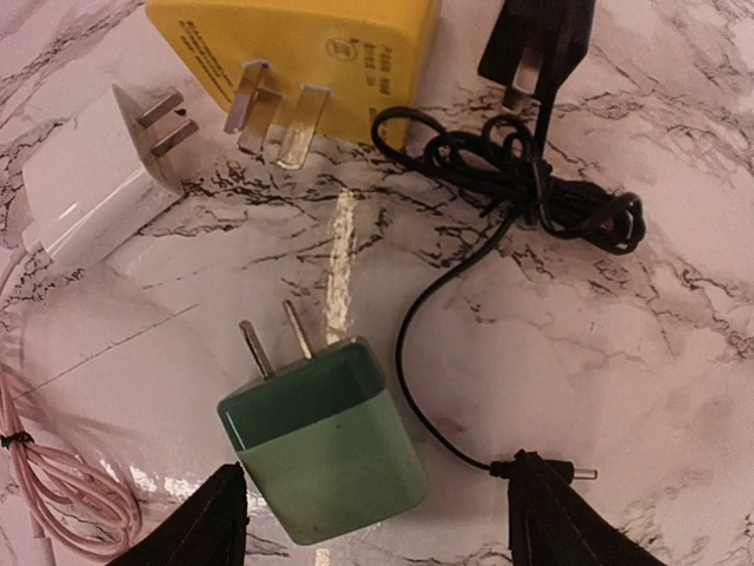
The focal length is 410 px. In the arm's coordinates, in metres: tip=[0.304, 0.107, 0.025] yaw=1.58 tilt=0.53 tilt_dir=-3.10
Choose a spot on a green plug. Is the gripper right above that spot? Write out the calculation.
Green plug: at (324, 442)
Where the gripper would land: (372, 486)
Gap right in the image: about -0.011 m
Gap up in the image: about 0.015 m
Image right, in the arm's axes = (cos(yaw), sin(yaw)) = (cos(1.58), sin(1.58)) = (-0.009, 1.000)
Image up, in the arm's axes = (-sin(yaw), cos(yaw)) = (-1.000, -0.009)
Move = gap right * image right + gap up * image up = -0.011 * (-0.009, 1.000) + 0.015 * (-1.000, -0.009) = (-0.015, -0.011) m
New position = tip + move = (0.304, 0.107) + (-0.015, -0.011) = (0.289, 0.096) m
Distance to move = sqrt((-0.015)^2 + (-0.011)^2) = 0.019 m
Lined up (within 0.02 m)? 0.019 < 0.02, so yes
